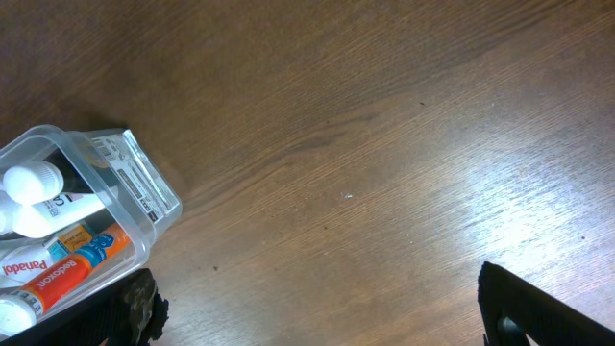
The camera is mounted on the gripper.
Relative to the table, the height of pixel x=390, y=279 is 0.0 in.
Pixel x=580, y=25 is 0.0 in above the table.
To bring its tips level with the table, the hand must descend 9.2 in.
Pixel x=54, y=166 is 3.9 in above the table.
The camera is 12.4 in above the table.
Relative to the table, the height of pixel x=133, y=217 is 3.7 in.
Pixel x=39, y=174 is 4.4 in above the table.
